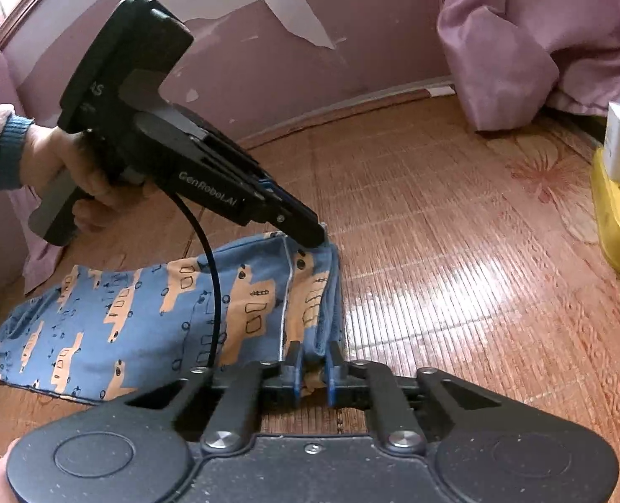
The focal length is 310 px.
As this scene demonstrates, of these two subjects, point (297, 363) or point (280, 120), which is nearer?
point (297, 363)

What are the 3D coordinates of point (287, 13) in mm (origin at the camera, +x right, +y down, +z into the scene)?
(-41, -428, 437)

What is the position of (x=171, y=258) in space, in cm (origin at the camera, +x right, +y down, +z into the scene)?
(-16.7, 0.6, 35.0)

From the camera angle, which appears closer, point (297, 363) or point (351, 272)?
point (297, 363)

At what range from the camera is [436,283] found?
0.207m

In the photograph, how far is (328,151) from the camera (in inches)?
16.20

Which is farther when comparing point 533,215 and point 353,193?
point 353,193

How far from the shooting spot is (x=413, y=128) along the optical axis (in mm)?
392

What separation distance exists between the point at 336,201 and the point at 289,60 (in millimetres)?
359

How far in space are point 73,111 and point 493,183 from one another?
1.092 feet

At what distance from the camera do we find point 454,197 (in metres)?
0.266

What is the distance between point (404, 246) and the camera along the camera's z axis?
24.3 centimetres

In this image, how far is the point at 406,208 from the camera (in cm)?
27.6

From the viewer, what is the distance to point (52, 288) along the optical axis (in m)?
0.403

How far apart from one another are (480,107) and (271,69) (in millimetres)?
375

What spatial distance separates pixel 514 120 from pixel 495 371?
0.326m

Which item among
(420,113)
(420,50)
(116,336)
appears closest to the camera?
(116,336)

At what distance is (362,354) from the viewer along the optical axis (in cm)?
18.5

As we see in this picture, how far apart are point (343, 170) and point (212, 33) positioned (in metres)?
0.391

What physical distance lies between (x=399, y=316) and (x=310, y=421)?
8.9cm

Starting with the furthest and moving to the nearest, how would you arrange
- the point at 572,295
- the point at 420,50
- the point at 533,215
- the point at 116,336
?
the point at 420,50, the point at 116,336, the point at 533,215, the point at 572,295

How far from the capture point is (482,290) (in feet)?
0.622

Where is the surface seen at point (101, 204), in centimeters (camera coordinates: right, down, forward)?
(-12.0, -2.9, 14.9)
